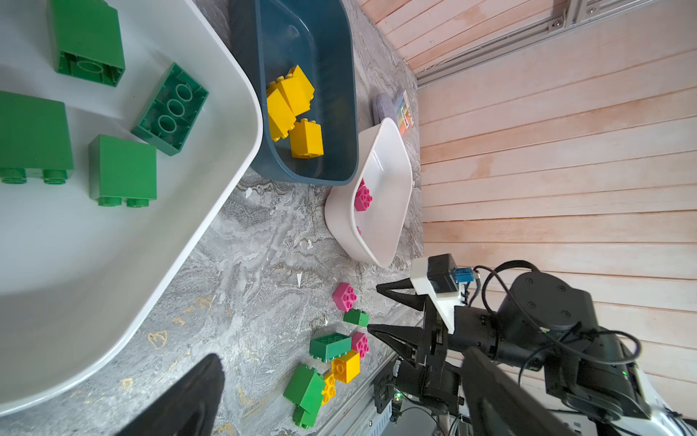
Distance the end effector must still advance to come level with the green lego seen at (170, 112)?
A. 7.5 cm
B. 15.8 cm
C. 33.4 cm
B
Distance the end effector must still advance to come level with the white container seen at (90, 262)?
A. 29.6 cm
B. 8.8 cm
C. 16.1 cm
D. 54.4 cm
B
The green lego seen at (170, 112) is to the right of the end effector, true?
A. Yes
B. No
B
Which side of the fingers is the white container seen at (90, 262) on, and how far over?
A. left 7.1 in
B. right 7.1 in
A
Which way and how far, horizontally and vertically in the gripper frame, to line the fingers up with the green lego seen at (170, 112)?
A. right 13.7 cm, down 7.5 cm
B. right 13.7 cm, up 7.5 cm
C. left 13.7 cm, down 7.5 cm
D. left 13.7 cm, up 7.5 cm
D
